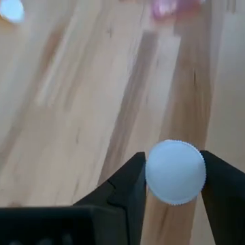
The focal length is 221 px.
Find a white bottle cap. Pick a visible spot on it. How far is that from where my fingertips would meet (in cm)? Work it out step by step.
Where the fingertips would meet: at (174, 160), depth ~ 10.9 cm
White bottle cap: at (175, 172), depth ~ 9.1 cm
Forward = object depth - fingertip depth = 9.1 - 10.9 = -1.8 cm
Right of the fingertips ~ -0.1 cm
Down from the fingertips ~ 0.2 cm
Total distance = sqrt(forward**2 + right**2 + down**2) = sqrt((-1.8)**2 + (-0.1)**2 + 0.2**2) = 1.8 cm
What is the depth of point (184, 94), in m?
0.224
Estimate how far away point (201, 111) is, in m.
0.218
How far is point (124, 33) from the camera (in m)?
0.251
